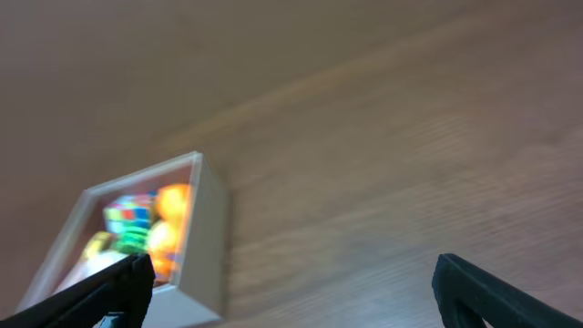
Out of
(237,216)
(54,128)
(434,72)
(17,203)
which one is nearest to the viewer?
(237,216)

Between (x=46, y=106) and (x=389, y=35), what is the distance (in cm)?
72.8

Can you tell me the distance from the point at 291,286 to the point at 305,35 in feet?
1.554

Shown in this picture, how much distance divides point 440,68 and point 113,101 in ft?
2.105

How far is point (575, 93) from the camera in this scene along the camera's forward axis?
1.239ft

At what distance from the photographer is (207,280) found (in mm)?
324

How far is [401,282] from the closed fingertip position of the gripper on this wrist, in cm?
24.2

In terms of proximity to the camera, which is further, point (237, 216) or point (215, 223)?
point (237, 216)

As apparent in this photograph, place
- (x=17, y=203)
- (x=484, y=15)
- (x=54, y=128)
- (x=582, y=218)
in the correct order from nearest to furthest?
(x=582, y=218) < (x=484, y=15) < (x=54, y=128) < (x=17, y=203)

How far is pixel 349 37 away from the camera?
0.608 meters

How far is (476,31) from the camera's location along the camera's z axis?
545 mm

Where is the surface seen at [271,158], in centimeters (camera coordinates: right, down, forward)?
(-2.8, -0.6, 49.2)

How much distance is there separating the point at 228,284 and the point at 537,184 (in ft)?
1.198

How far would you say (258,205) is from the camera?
430mm

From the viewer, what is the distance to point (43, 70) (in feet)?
1.831

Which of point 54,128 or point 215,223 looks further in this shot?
point 54,128

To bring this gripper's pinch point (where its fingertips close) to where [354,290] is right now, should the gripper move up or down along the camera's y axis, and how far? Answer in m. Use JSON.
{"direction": "down", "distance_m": 0.096}

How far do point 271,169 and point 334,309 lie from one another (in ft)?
0.776

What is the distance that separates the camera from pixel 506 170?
336mm

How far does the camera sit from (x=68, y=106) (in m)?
0.610

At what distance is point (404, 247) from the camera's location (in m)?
0.316

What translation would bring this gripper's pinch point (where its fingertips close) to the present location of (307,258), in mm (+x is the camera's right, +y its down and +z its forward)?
(22, 77, 251)

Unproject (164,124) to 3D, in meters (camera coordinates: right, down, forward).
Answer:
(-0.284, -0.088, 0.672)

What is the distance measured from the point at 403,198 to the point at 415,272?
0.093 meters

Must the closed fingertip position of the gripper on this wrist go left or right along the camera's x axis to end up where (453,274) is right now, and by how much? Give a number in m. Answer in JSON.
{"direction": "right", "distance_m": 0.047}

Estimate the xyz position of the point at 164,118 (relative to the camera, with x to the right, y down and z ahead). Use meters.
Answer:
(-0.280, -0.099, 0.663)

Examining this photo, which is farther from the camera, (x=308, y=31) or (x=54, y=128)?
(x=54, y=128)
